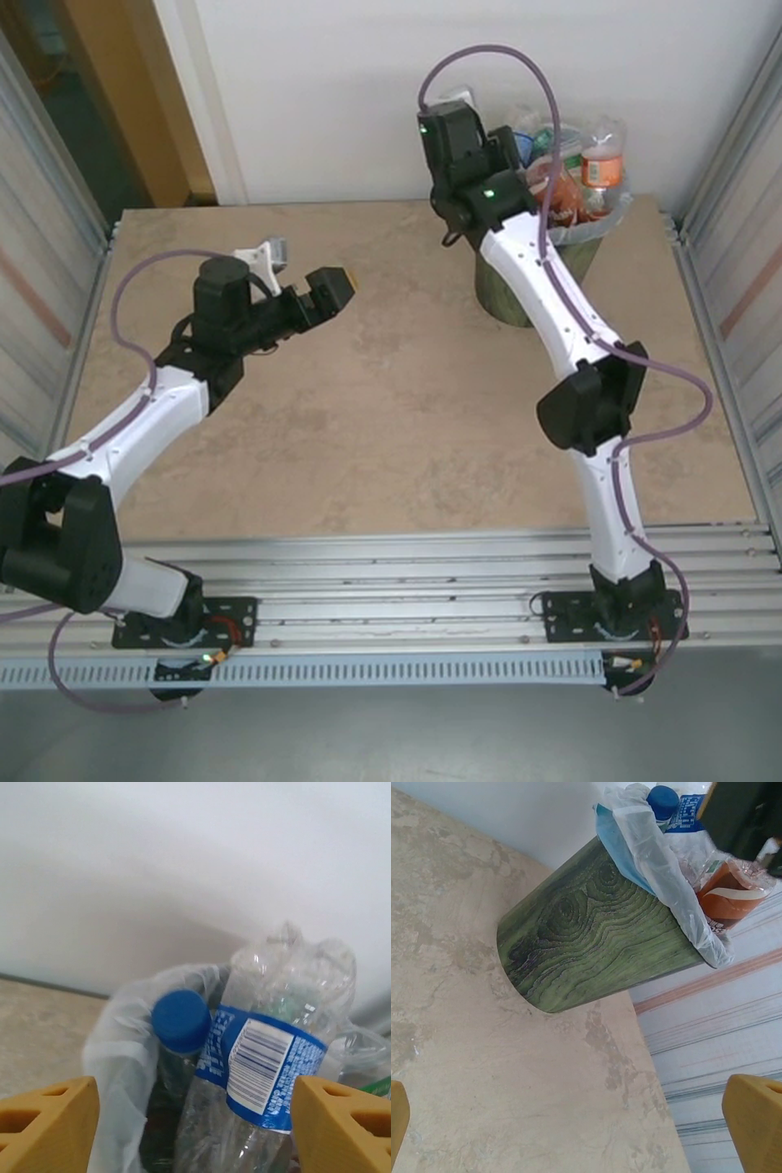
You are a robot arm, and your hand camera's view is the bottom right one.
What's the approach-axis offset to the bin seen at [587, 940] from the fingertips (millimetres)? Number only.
286

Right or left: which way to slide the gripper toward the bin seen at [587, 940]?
right

